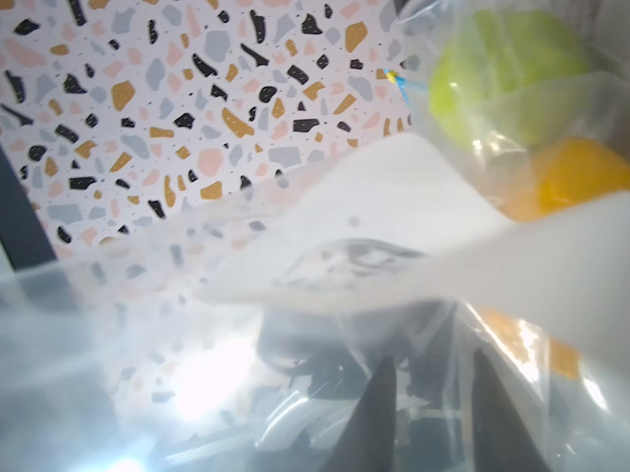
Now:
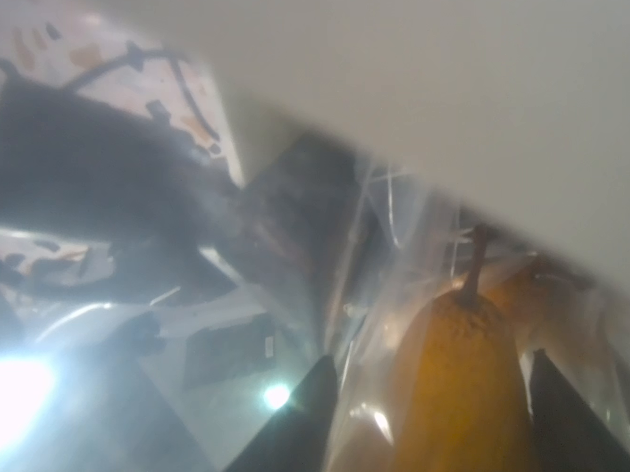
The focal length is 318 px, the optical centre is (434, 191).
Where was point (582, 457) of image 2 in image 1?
on the gripper
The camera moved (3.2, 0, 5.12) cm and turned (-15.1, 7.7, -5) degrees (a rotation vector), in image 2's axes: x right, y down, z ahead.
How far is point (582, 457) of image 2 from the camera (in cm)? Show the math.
In image 1: it moves with the camera, so can't triangulate
Estimated depth ≈ 6.4 cm
